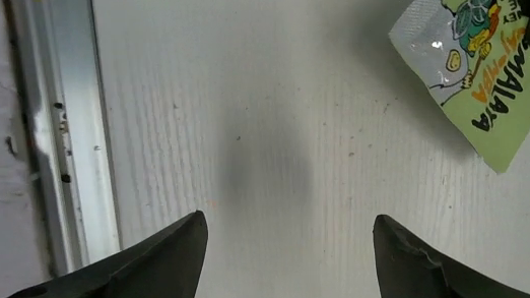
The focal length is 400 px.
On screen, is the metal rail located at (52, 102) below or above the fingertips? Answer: In the picture, the metal rail located at (52, 102) is above the fingertips.
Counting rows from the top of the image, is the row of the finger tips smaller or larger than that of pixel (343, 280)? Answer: The row number is smaller for the finger tips.
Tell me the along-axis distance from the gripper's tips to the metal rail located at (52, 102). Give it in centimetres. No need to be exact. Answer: Depth-wise, along the approach, the metal rail located at (52, 102) lies in front of the fingers by 8 centimetres.
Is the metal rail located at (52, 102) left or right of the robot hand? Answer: The side of the gripper that the metal rail located at (52, 102) is on is the left.
